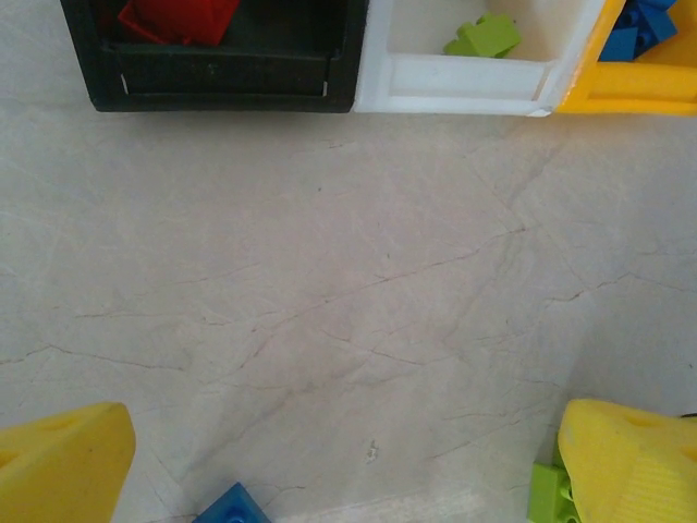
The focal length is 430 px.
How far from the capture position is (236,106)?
0.204 metres

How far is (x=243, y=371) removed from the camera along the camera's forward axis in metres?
0.213

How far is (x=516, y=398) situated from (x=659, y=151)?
0.208m

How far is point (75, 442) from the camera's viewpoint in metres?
0.075

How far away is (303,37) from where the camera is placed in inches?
9.52

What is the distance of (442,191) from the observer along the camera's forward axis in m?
0.255

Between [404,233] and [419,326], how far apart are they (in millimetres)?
53

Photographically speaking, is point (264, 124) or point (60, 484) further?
point (264, 124)

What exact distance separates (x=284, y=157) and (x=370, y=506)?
189mm

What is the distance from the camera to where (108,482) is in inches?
3.33

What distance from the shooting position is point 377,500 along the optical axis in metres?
0.219

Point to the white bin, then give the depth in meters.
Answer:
(457,82), 0.222 meters

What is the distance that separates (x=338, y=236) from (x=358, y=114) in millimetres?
74

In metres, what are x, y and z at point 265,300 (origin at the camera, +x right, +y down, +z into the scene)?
(-0.040, 0.019, 0.220)

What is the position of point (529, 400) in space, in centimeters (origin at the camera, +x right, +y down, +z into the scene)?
(11.0, 8.0, 24.9)

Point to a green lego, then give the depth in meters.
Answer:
(545, 494), 0.232 meters

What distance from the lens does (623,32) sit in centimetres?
25.6

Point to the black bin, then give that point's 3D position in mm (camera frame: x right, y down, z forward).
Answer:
(219,82), at (-56, -83, 195)

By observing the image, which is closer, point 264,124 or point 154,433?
point 154,433

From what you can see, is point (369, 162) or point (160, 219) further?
point (369, 162)

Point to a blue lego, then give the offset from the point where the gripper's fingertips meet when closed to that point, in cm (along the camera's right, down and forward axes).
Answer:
(231, 507), offset (-5.0, 7.3, 9.5)
